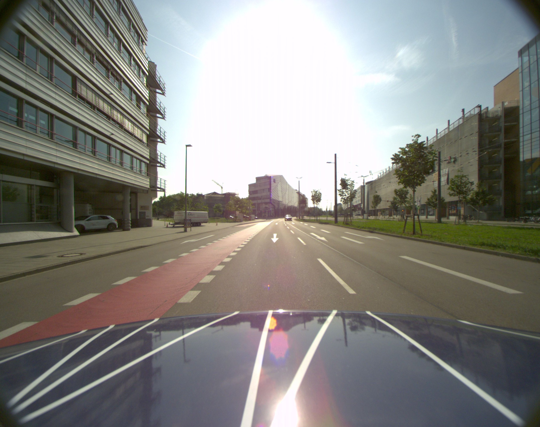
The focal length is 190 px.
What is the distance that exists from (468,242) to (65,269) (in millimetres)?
16993

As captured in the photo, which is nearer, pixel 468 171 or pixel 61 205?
pixel 61 205

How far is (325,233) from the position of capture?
15.9 meters

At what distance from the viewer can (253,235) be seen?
15.3 meters

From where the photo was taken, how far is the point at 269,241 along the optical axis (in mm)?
11901

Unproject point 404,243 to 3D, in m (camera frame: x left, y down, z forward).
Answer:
(-6.84, 1.43, 9.69)

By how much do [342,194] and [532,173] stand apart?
34.8 meters

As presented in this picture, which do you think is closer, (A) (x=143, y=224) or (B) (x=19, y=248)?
(B) (x=19, y=248)

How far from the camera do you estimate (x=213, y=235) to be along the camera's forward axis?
16.0m

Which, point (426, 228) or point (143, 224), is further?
point (143, 224)

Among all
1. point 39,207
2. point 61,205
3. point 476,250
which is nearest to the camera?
point 476,250

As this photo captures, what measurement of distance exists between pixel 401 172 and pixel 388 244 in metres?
6.08

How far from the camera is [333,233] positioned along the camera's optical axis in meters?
15.8

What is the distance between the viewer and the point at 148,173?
2424cm

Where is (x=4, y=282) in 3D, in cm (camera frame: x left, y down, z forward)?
(686, 171, 488)

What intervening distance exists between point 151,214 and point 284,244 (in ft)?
71.9

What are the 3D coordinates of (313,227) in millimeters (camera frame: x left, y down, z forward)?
(-5177, 1393, 23157)

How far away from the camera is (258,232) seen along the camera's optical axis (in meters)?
18.1

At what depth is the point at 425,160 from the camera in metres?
10.9

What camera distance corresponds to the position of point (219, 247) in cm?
999

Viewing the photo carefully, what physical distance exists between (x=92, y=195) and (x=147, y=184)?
22.4 feet

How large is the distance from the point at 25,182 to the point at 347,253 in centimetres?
1708

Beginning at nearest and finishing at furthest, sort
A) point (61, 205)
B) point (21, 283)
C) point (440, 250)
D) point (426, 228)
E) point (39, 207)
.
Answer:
point (21, 283), point (440, 250), point (39, 207), point (61, 205), point (426, 228)
